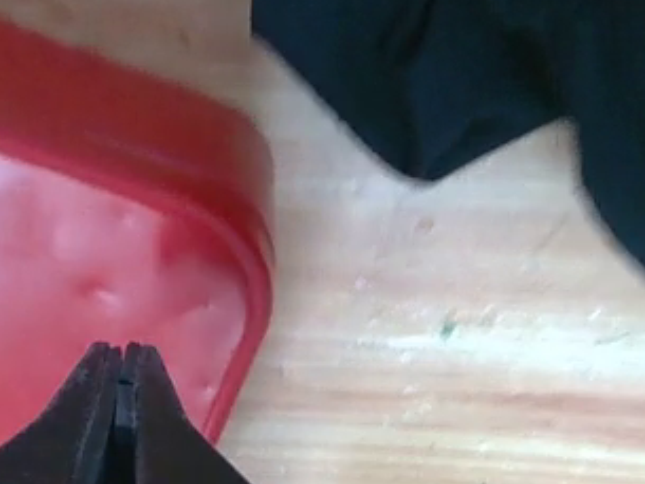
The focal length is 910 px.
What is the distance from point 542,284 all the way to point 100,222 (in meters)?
0.13

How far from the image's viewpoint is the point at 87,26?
21.1cm

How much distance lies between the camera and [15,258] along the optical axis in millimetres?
160

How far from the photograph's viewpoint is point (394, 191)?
23.4 centimetres

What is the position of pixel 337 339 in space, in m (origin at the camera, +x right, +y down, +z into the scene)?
(0.003, 0.026, 0.251)

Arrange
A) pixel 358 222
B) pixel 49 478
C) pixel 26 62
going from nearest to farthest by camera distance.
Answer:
pixel 49 478, pixel 26 62, pixel 358 222

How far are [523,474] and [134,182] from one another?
0.16 m

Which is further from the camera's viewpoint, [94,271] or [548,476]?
[548,476]

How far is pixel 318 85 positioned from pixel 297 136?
2.2 centimetres

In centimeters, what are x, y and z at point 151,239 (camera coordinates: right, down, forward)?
(-3.1, 0.0, 16.1)

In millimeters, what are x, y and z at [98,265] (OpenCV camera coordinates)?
(-41, 4, 162)

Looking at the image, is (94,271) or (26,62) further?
(26,62)

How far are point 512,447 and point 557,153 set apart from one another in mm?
87

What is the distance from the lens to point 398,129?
207 millimetres

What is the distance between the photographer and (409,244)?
0.24 m

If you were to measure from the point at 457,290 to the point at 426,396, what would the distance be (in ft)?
0.11

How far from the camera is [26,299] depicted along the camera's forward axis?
0.538ft

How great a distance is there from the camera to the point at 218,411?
0.579ft

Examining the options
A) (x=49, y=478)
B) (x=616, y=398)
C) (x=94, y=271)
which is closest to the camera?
(x=49, y=478)

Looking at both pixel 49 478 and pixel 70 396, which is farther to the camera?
pixel 70 396

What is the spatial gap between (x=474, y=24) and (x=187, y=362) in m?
0.09

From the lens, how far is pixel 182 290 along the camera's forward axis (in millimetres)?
166

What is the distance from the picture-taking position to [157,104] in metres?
0.20
